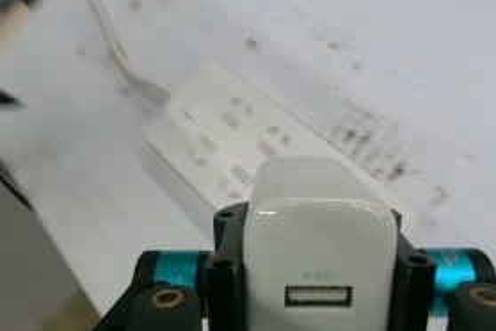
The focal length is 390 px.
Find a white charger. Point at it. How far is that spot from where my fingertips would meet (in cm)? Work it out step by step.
Where the fingertips would meet: at (293, 233), depth ≈ 11.2 cm
White charger: at (319, 239), depth ≈ 7.4 cm
Ahead = object depth - fingertip depth = 7.4 - 11.2 = -3.8 cm
Right of the fingertips ≈ 0.2 cm
Down from the fingertips ≈ -0.1 cm
Distance = √(ahead² + right² + down²) = √((-3.8)² + 0.2² + (-0.1)²) = 3.8 cm
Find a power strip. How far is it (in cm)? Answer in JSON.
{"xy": [219, 129], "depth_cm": 29.6}
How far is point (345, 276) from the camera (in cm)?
7.7
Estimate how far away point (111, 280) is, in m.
0.32
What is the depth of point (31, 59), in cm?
45.1
